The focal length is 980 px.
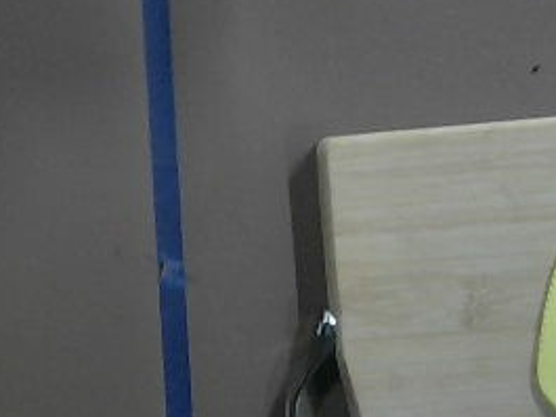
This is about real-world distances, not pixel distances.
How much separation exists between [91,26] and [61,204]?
0.068 meters

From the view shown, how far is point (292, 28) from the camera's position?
36.5 centimetres

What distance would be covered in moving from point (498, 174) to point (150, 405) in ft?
0.497

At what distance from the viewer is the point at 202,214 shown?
0.365 m

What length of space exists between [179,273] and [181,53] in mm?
82

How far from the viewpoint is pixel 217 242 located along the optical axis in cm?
36.6

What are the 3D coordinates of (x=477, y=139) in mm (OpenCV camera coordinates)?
(69, -25, 360)

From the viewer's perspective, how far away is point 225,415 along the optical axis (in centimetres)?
36.9

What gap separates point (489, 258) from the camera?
362mm

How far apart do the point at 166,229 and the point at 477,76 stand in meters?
0.127

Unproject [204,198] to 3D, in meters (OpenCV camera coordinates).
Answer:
(-0.027, -0.004, 0.365)

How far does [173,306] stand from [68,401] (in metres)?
0.054

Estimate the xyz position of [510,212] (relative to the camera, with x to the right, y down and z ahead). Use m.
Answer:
(0.081, 0.001, 0.362)

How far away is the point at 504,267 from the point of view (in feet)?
1.189

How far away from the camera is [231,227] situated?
1.201 ft

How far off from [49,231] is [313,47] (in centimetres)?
12.0

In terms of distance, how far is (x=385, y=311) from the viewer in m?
0.360

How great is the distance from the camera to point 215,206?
36.5cm
